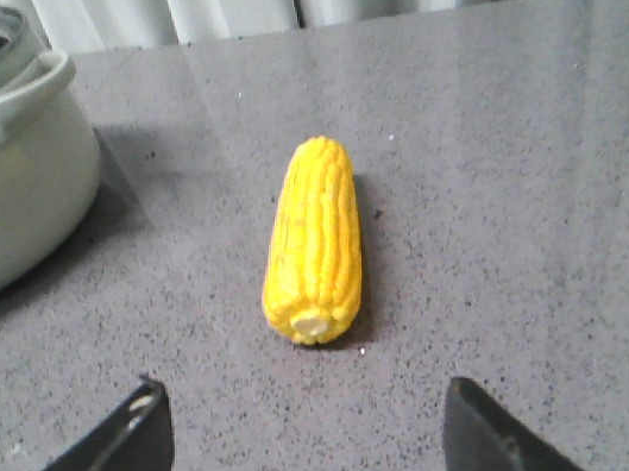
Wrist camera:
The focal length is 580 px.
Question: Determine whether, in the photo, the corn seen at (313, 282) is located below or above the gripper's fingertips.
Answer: Above.

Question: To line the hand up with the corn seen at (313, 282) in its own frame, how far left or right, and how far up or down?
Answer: Right: 0.2 inches; down: 1.5 inches.

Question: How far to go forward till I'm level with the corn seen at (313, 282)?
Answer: 6.3 inches.

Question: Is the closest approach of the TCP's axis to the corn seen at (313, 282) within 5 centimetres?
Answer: Yes.

